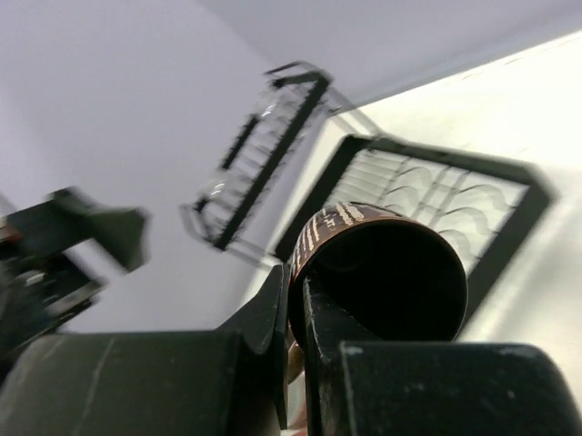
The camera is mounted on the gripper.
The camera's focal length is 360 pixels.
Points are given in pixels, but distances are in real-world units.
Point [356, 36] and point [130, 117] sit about 49.8 cm from each other.
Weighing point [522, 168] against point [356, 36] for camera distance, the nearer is point [522, 168].
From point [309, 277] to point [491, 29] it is 63.2 cm.
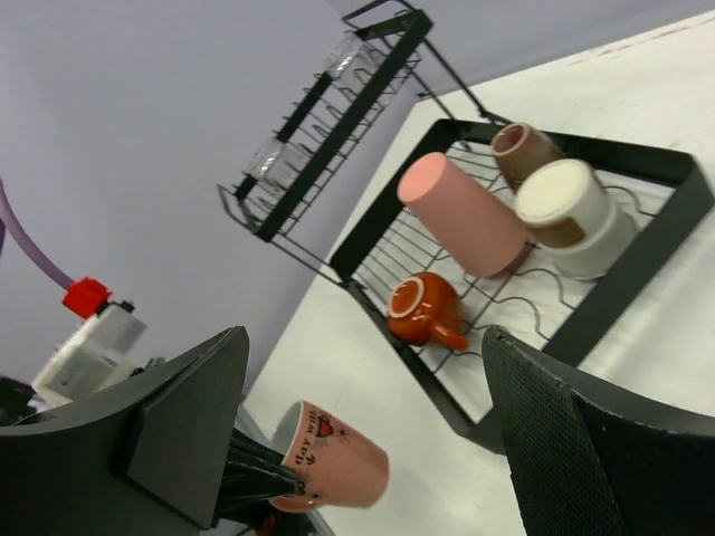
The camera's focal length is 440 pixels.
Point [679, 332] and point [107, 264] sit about 75.7 cm from each other.
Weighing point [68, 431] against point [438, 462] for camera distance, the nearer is point [68, 431].
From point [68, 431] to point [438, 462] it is 43.1 cm.
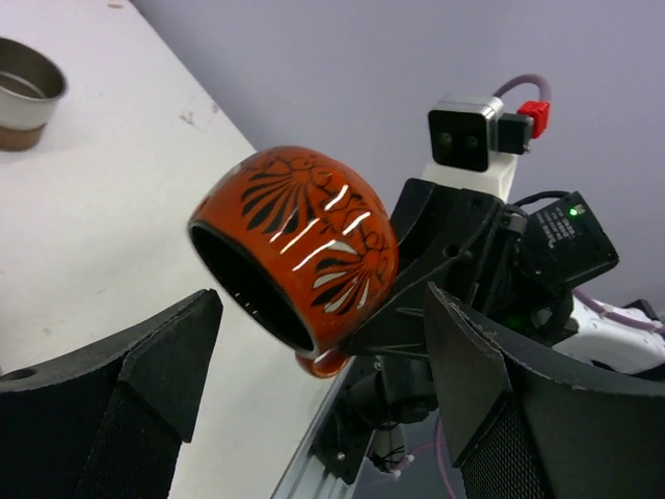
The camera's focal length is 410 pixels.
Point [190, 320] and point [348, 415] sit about 45.0 cm from each other.
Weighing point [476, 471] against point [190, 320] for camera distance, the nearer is point [476, 471].
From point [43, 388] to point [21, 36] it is 63.0 cm.
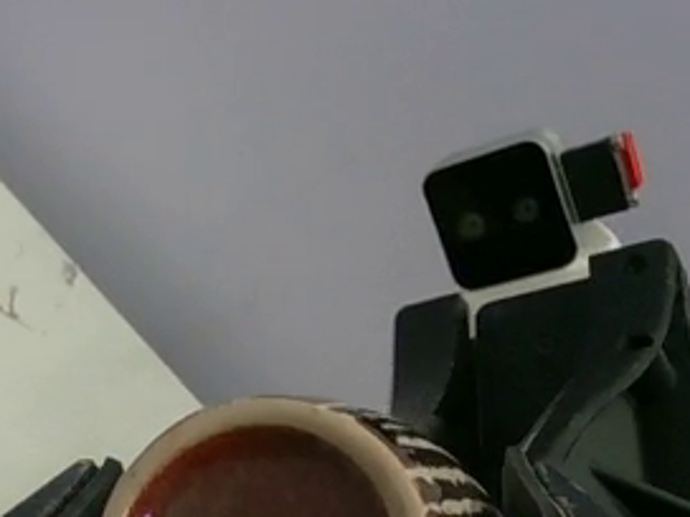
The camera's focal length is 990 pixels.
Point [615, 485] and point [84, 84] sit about 66.0 cm from each other.
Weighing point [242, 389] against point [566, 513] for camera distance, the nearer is point [566, 513].
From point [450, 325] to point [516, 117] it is 41.9 cm.
